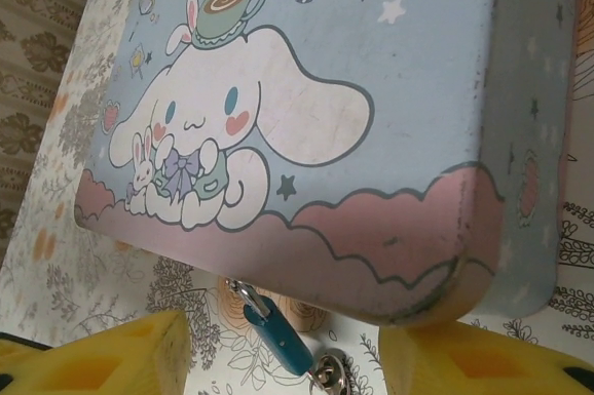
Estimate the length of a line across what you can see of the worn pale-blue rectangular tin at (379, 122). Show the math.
Physical size: about 17.5 cm
Edge pixels: (101, 110), (564, 130)
Apparent size = sqrt((564 - 101)^2 + (130 - 110)^2) = 463 px
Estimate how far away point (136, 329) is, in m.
0.081
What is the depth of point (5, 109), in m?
0.619
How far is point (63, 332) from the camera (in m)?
0.342
